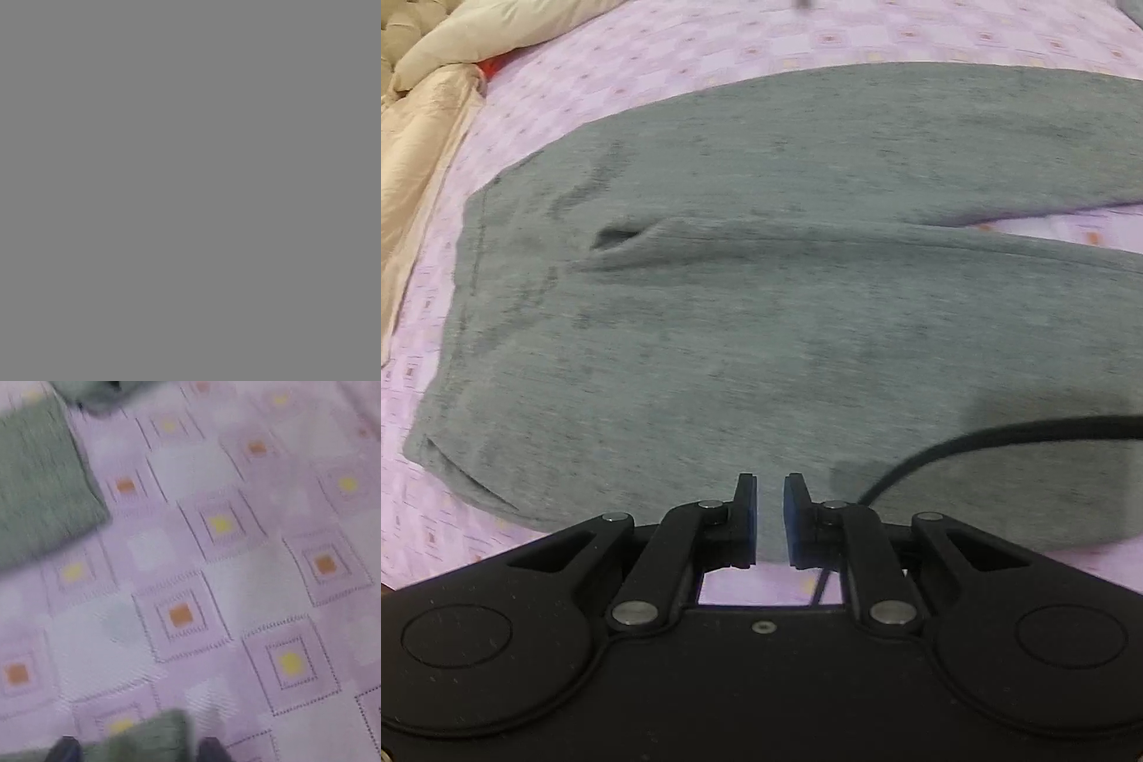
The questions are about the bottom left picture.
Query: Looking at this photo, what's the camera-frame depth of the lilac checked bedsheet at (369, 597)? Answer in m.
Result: That's 0.218 meters.
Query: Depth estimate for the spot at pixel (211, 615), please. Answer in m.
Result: The spot at pixel (211, 615) sits about 0.210 meters away.
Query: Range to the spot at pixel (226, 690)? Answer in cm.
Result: Close to 19.0 centimeters.
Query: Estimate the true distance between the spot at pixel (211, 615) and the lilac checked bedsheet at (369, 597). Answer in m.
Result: I get 0.074 meters.
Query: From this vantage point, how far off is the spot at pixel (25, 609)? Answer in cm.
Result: 21.0 centimeters.
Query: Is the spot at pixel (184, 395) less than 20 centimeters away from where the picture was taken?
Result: no
